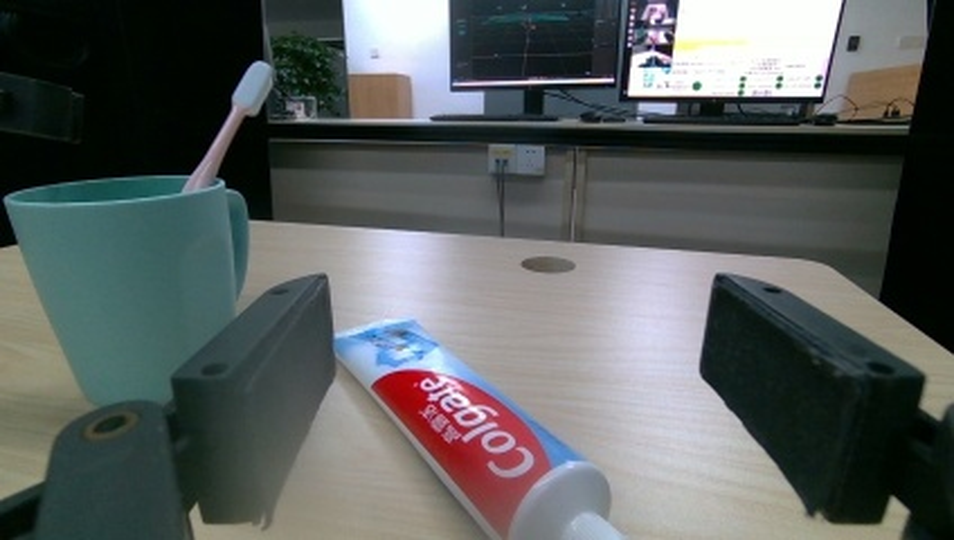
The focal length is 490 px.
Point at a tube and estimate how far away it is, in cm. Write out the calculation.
Location: (462, 424)
Opposite edges: (444, 482), (510, 400)
Apparent size = sqrt((510 - 444)^2 + (482 - 400)^2) = 105 px
Physical size: about 3.6 cm
Distance = focal length * physical size / apparent size = 490 * 3.6 / 105 = 16.8 cm
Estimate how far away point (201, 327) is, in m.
0.237
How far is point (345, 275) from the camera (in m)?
0.417
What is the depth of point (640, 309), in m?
0.342
